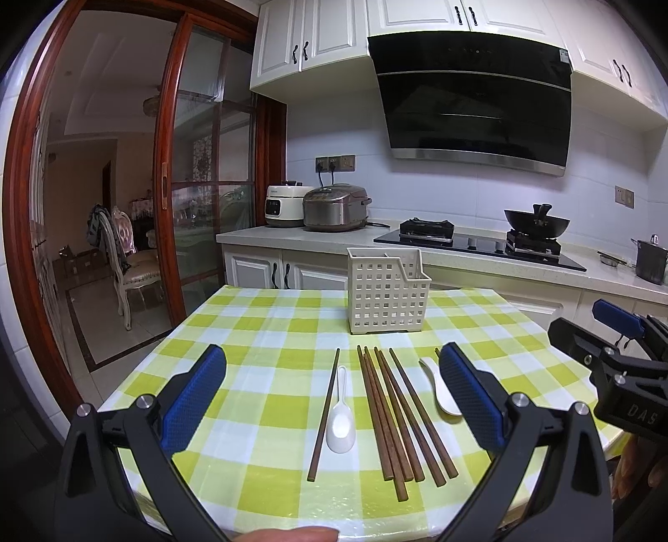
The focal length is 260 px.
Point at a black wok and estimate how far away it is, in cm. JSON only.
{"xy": [537, 224], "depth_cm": 70.2}
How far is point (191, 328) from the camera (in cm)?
47.0
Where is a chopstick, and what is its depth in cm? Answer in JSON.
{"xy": [328, 397], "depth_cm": 31.2}
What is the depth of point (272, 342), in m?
0.443
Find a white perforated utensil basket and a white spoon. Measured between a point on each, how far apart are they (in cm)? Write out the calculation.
White perforated utensil basket: at (388, 283), depth: about 44.2 cm
White spoon: at (339, 435), depth: about 23.5 cm
Gap in the image plane: about 17.9 cm
Depth gap = 44.2 - 23.5 = 20.7 cm
Distance = sqrt(gap in the image plane^2 + depth gap^2) = sqrt(17.9^2 + 20.7^2) = 27.4 cm
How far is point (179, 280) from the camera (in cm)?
113.5
